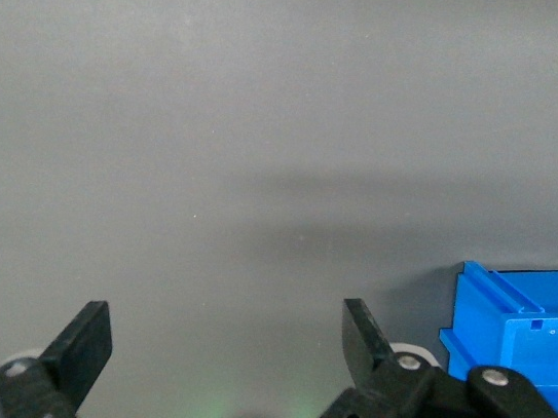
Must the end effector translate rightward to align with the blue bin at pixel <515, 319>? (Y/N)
Y
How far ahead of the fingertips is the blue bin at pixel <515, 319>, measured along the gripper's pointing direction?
The axial distance from the jaws to the blue bin at pixel <515, 319> is 282 millimetres.
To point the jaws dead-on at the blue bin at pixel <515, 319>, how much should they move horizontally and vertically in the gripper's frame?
In the end effector's frame, pointing the fingers straight at the blue bin at pixel <515, 319> calls for a shift of 313 millimetres right and 129 millimetres down.
